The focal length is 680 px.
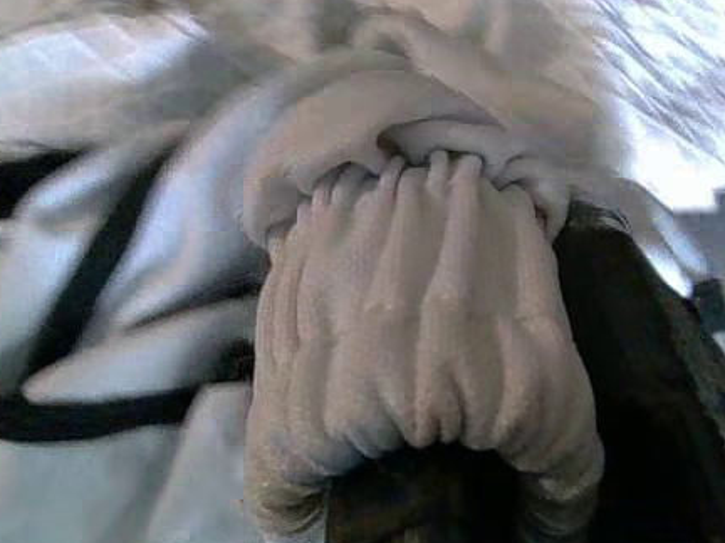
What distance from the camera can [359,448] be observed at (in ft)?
0.19

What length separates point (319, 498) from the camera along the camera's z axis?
6.5 centimetres

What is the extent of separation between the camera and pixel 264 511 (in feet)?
0.22

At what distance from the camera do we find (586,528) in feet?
0.20

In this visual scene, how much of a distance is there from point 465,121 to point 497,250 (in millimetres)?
15

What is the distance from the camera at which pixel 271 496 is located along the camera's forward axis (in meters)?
0.07

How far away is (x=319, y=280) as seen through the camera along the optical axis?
0.06 m

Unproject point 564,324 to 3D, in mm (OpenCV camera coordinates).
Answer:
(18, 5, 60)

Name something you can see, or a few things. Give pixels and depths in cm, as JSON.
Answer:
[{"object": "bunched white garment", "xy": [423, 310], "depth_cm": 5.8}]

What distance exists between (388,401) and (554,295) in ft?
0.06

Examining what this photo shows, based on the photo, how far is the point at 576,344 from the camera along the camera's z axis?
0.06 m

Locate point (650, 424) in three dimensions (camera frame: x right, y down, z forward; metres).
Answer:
(0.025, 0.013, 0.056)

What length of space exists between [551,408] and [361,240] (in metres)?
0.02

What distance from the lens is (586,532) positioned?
0.06 metres
